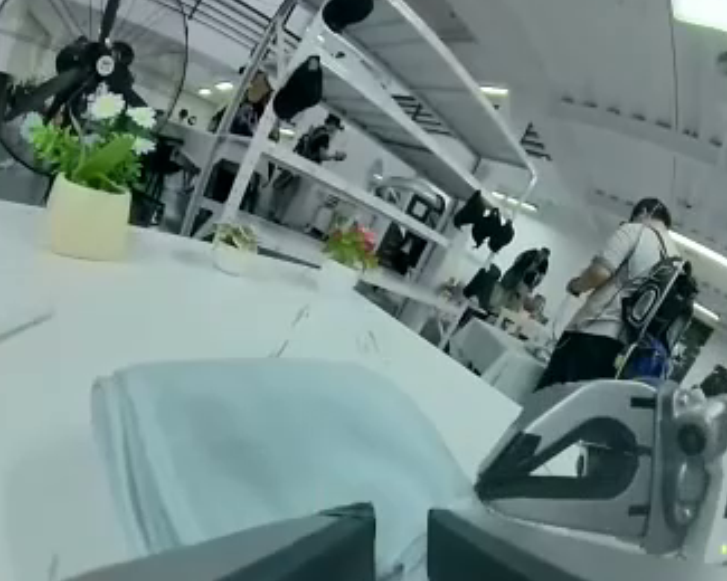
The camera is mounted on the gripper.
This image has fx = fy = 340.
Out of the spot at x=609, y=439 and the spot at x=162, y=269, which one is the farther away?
The spot at x=162, y=269

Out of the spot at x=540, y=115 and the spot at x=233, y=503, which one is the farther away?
The spot at x=540, y=115

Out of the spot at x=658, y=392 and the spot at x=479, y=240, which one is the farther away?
The spot at x=479, y=240

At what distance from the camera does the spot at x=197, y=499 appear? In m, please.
0.136 m

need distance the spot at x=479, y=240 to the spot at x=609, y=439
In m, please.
2.364 m

